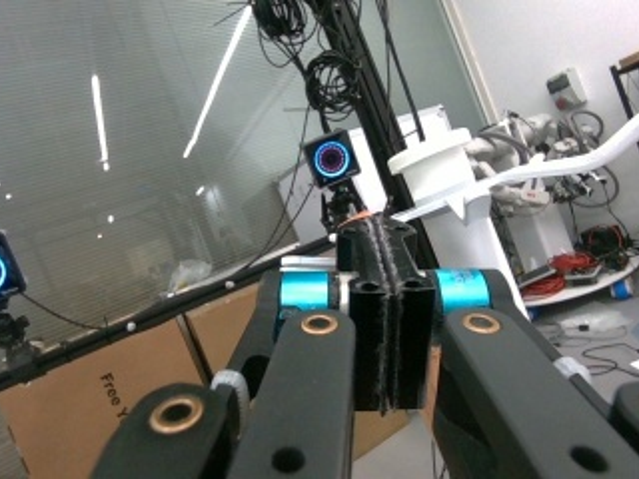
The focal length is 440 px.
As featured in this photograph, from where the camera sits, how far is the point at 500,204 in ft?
9.040

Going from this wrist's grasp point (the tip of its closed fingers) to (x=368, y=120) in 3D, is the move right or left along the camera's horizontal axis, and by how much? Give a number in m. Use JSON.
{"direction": "right", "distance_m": 0.140}

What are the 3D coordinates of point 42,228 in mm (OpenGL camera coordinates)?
(-1497, 59, -2368)

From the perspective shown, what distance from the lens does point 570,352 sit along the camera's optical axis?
211.5 cm

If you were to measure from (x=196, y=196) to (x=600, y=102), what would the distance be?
2.729 m

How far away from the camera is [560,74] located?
2.991 metres

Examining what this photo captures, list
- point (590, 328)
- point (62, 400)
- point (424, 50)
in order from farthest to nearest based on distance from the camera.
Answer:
point (424, 50) → point (590, 328) → point (62, 400)

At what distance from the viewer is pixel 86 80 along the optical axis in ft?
8.358

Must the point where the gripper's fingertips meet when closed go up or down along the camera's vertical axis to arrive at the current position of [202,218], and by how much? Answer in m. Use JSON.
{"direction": "up", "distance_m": 0.137}

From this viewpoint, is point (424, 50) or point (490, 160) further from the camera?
point (424, 50)

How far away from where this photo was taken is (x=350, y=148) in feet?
3.836

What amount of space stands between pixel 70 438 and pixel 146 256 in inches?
46.77

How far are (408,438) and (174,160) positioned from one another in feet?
6.695

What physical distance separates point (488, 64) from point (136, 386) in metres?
3.386

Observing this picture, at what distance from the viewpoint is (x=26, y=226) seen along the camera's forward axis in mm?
2340

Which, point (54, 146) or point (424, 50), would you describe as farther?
point (424, 50)

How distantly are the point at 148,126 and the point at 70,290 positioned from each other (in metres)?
1.054

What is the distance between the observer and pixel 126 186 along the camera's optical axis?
8.421 ft

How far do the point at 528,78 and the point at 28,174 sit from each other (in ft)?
11.087

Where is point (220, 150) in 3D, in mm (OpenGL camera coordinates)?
(-637, 575, -2820)

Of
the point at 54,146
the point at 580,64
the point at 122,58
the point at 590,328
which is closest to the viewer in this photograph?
the point at 590,328

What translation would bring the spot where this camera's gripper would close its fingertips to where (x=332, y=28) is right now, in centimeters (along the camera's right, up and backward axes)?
(2.9, 64.2, -119.1)

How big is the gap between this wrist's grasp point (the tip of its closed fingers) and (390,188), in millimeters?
1251

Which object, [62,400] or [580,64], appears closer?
[62,400]

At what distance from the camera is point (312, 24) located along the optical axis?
1.346 meters

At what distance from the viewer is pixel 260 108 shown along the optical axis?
2962mm

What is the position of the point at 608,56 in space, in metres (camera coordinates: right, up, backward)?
(1.865, 1.181, -2.739)
